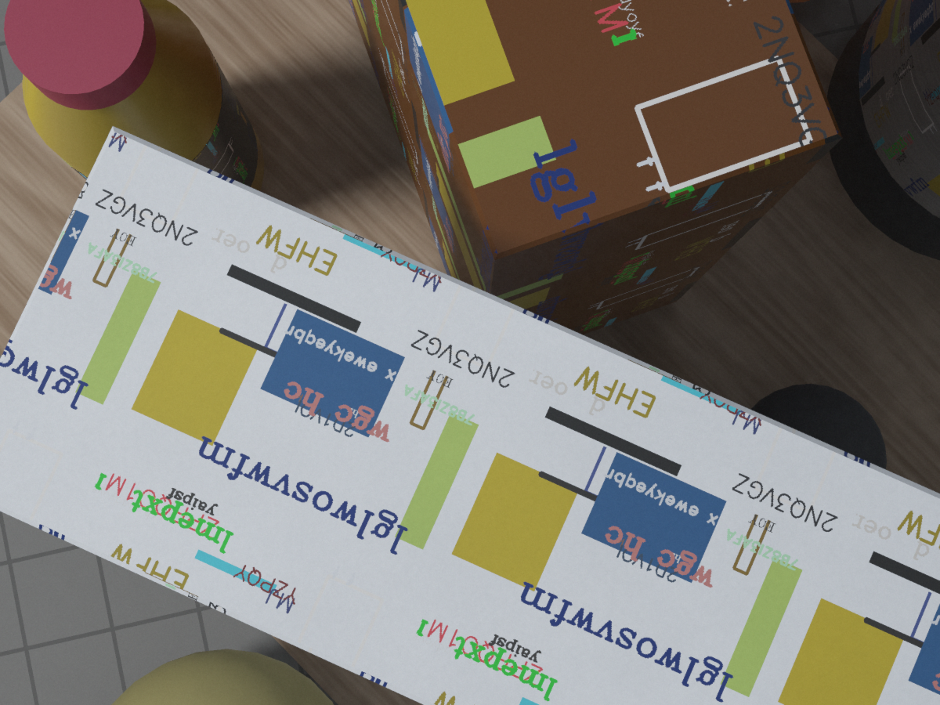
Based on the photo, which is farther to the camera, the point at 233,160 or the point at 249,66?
the point at 249,66

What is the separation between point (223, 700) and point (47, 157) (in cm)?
17.9

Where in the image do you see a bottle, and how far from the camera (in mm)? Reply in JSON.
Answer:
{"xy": [128, 83], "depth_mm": 330}

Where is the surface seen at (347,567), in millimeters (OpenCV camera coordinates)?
(-18, 32, 223)

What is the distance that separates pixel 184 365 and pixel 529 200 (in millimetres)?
65

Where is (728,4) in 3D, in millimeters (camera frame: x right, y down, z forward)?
(44, -59, 257)

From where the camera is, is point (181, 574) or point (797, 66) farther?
point (797, 66)

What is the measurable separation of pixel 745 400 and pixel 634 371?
0.766 feet

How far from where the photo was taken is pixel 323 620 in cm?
22.3

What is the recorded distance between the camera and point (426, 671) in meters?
0.222

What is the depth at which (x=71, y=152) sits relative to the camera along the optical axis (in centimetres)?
35.9

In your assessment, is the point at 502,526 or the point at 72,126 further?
the point at 72,126

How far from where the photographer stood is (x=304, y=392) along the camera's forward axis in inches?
8.90

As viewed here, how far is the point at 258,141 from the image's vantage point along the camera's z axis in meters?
0.456

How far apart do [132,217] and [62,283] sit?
0.57 inches

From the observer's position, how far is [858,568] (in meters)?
0.224

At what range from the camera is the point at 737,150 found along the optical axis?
0.254 metres

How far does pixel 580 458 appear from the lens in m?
0.225
